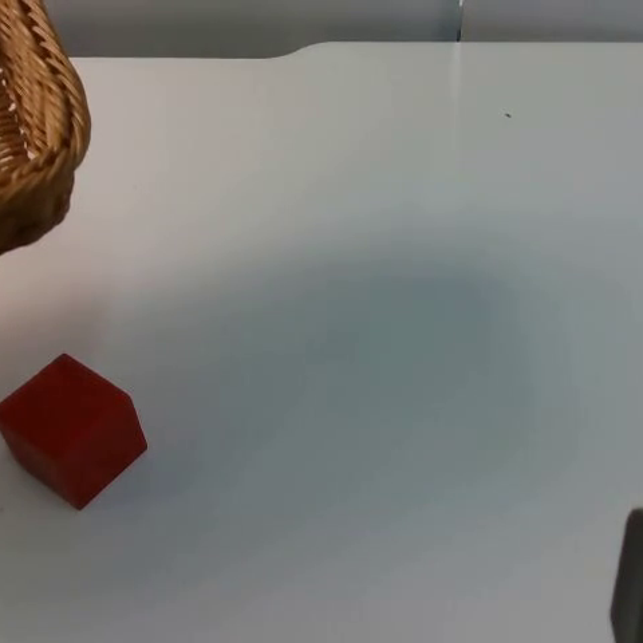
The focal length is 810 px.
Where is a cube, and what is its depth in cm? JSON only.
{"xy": [70, 429], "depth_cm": 40.3}
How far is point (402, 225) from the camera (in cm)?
58.4
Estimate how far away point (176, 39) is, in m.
0.787
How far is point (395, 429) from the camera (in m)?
0.466
